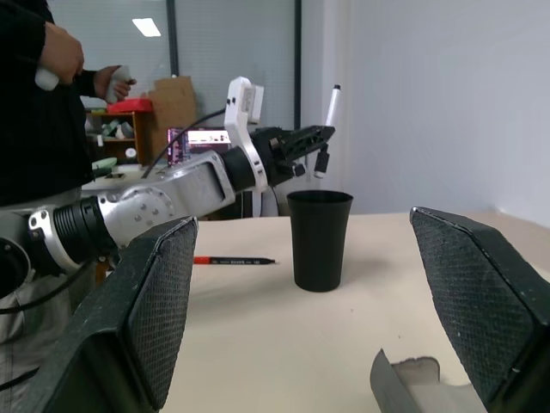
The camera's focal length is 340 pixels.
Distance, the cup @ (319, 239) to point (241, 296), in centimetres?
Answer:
11.6 cm
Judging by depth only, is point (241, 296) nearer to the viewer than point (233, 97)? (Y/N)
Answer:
N
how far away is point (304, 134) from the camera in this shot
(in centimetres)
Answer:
36.3 cm
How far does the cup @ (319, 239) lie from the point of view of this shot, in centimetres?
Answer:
39.3 cm
